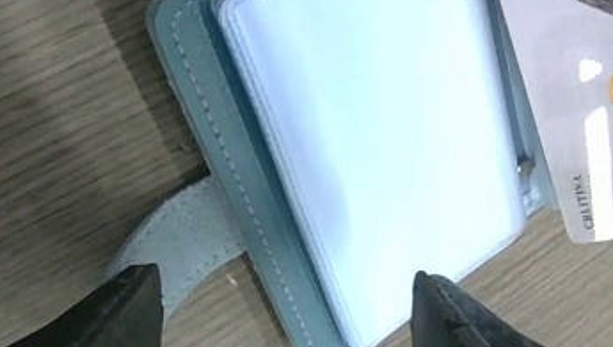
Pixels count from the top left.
Looking through the camera, point column 52, row 114 is about 14.3 centimeters away.
Between point column 549, row 317 and point column 262, row 216, the one that comes first in depth is point column 262, row 216.
Along the optical axis, point column 503, row 63 lies beyond point column 38, row 342 by 8.2 centimeters.
Along the camera's viewing axis, point column 162, row 152 is 15.7 centimeters out.
The real-world distance between point column 38, row 342 and point column 549, row 317 is approximately 18.5 centimeters.
As the crow flies, point column 262, row 216 to point column 182, row 185 is 1.8 centimeters.
Between point column 162, row 152 and point column 52, row 114, the distance is 2.4 centimeters.
